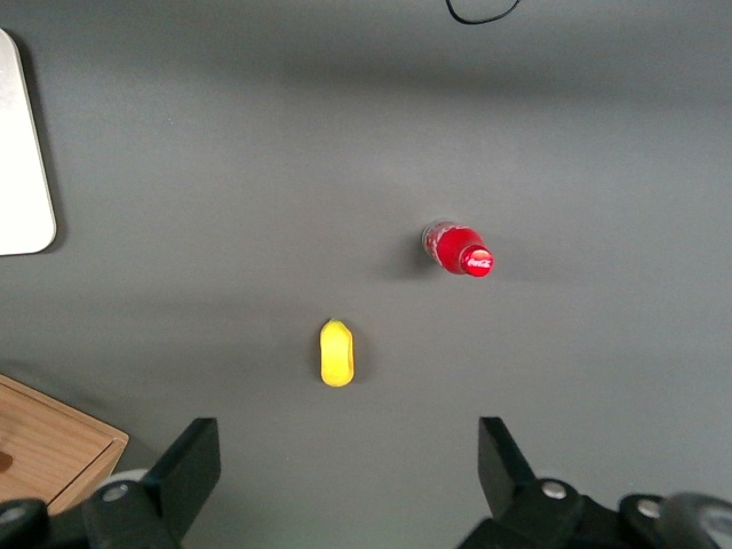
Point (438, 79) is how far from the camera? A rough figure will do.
Point (438, 79) sits about 56 cm away.

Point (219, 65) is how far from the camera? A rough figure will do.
Point (219, 65) sits about 54 cm away.

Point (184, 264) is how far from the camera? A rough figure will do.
Point (184, 264) sits about 59 cm away.

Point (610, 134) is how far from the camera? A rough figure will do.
Point (610, 134) sits about 58 cm away.

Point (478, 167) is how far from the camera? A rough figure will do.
Point (478, 167) sits about 59 cm away.

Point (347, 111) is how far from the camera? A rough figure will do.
Point (347, 111) sits about 56 cm away.

